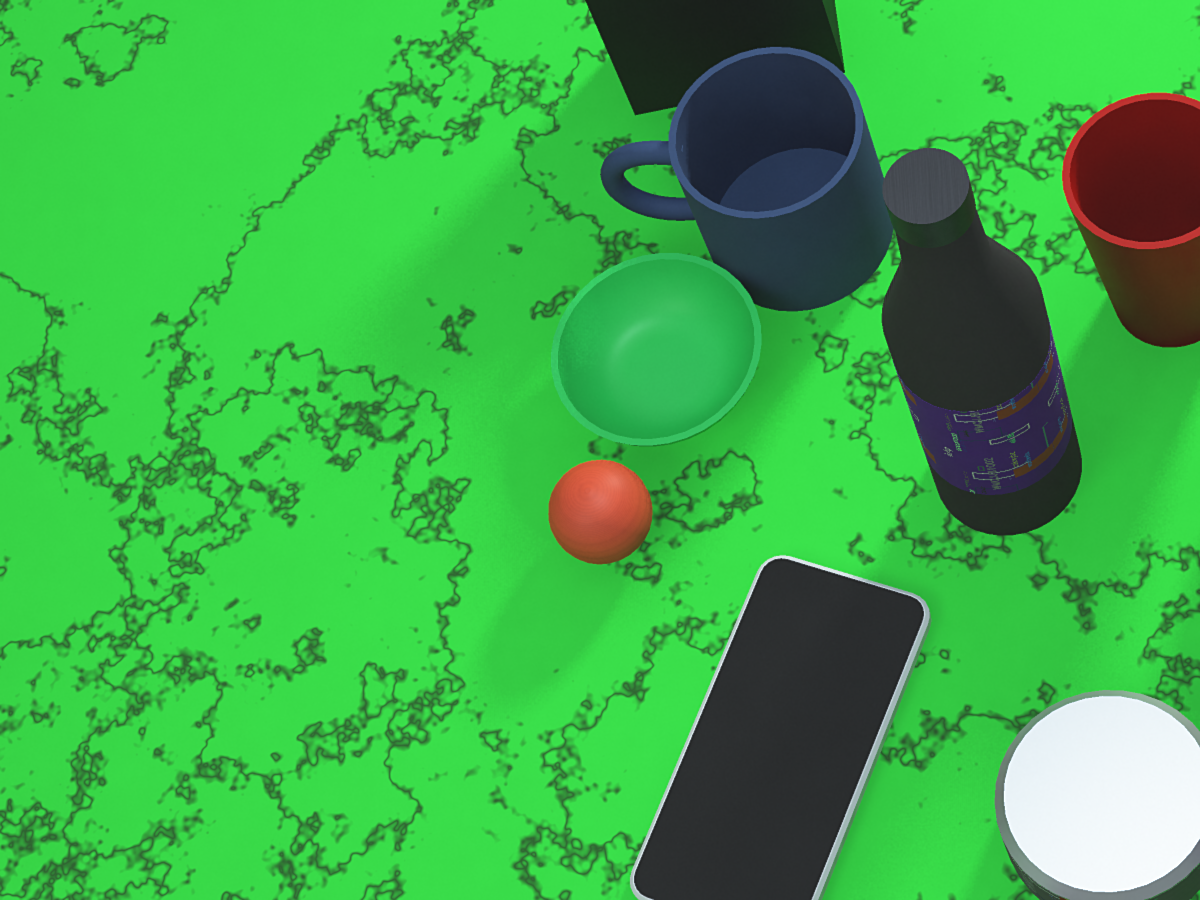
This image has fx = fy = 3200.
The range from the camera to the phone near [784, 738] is 1.26 m.
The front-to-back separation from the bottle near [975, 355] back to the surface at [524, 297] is 0.23 m.
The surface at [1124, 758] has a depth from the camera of 1.20 m.
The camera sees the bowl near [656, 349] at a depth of 1.36 m.
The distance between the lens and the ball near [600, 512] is 1.29 m.
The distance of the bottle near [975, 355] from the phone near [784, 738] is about 0.19 m.
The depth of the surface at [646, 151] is 1.32 m.
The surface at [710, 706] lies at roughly 1.28 m from the camera.
